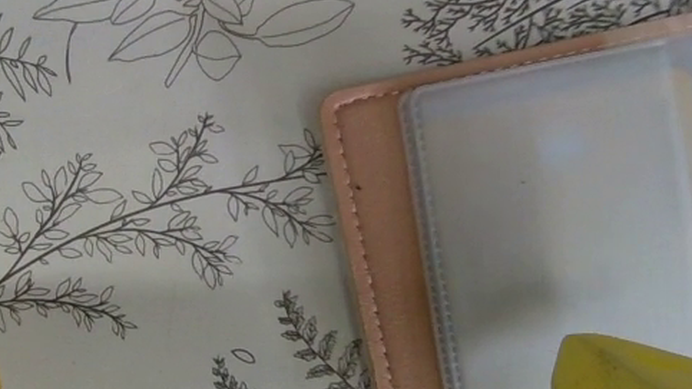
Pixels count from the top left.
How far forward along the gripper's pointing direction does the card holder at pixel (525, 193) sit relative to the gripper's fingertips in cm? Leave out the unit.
3
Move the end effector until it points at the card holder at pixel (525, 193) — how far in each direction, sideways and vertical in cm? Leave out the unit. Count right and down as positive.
(5, -2)
